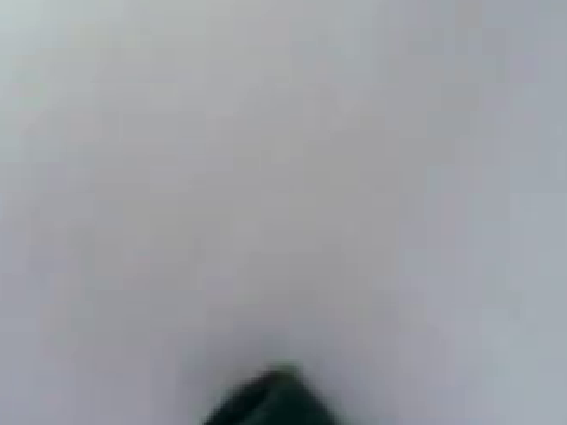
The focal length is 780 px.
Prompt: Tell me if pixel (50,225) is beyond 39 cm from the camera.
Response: No.

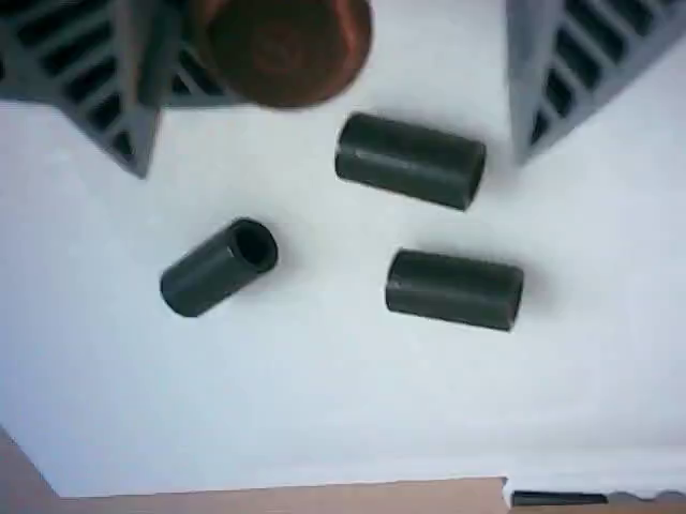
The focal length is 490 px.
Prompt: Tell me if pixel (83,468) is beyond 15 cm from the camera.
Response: Yes.

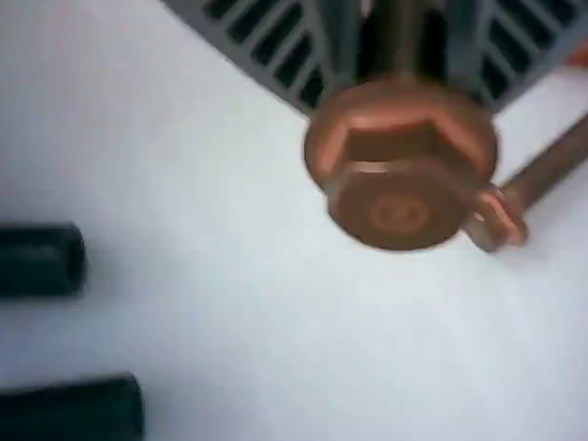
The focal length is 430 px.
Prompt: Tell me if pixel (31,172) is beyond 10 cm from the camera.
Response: Yes.

